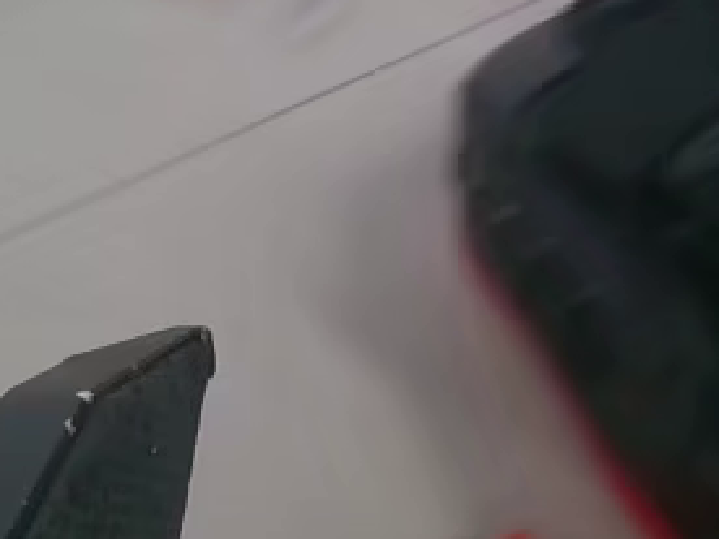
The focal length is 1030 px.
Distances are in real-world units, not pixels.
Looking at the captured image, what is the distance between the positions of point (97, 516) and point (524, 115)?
0.195m

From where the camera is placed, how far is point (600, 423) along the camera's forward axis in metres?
0.229

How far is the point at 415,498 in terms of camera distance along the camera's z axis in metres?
0.243

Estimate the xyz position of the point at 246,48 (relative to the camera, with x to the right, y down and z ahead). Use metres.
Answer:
(-0.040, -0.079, 0.375)

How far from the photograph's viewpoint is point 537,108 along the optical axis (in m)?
0.250

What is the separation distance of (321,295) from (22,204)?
0.095m

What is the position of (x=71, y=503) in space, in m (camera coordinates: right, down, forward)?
(-0.019, 0.016, 0.070)

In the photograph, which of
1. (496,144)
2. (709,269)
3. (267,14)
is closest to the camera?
(709,269)

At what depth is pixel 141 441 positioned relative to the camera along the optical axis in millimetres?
83

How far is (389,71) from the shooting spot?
0.369m

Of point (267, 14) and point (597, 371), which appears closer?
point (597, 371)

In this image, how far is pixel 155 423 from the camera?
8.7 centimetres

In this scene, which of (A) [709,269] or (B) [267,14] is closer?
(A) [709,269]

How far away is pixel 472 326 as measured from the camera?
285 mm

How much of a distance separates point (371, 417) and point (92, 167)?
0.416 ft

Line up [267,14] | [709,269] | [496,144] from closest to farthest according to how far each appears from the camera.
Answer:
[709,269] < [496,144] < [267,14]

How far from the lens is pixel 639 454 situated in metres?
0.216

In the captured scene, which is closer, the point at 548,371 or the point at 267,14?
the point at 548,371

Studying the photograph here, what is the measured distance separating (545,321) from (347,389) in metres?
0.055

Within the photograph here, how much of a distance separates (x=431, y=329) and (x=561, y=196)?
6.0 cm

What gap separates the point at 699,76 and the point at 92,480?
0.679 feet

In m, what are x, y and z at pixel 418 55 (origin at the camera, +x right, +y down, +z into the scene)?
(0.022, -0.078, 0.377)

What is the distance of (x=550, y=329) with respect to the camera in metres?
0.244
